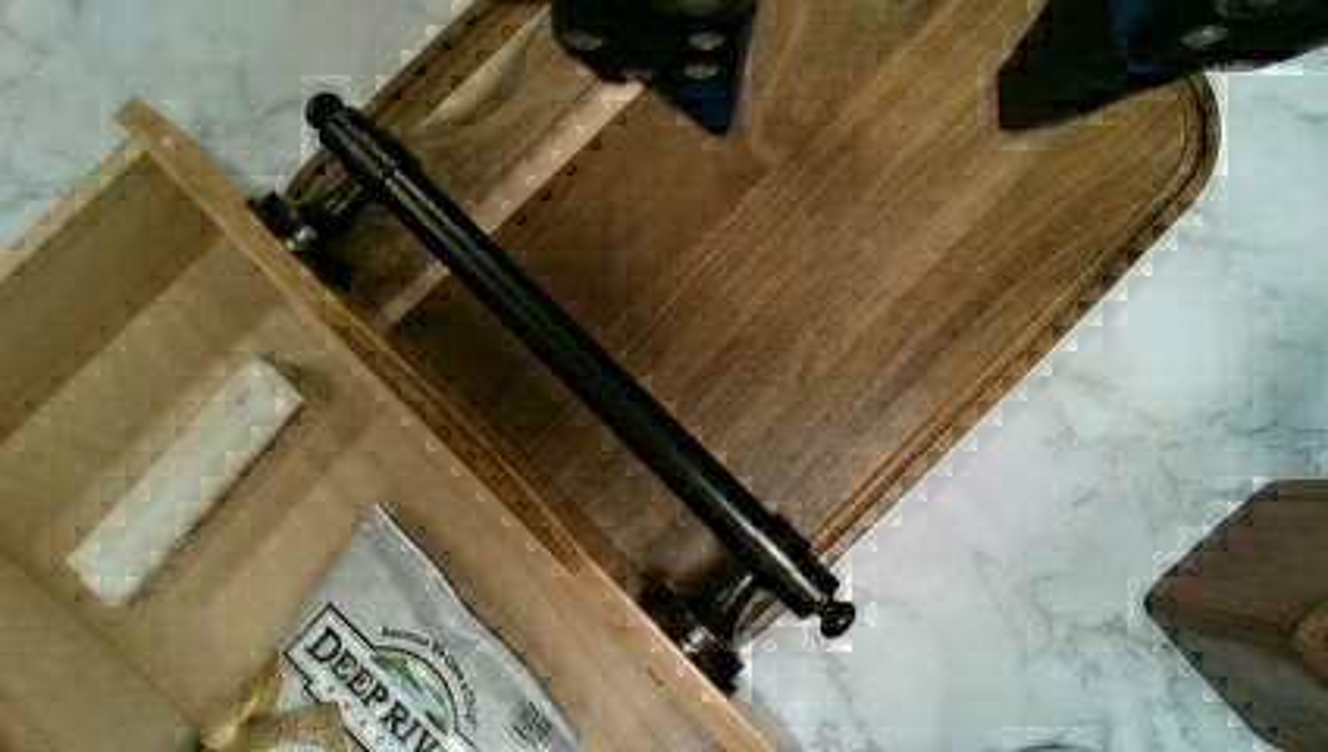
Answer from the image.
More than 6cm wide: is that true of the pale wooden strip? nope
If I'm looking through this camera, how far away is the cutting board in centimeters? around 45.2cm
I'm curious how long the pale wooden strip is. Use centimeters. around 11.4cm
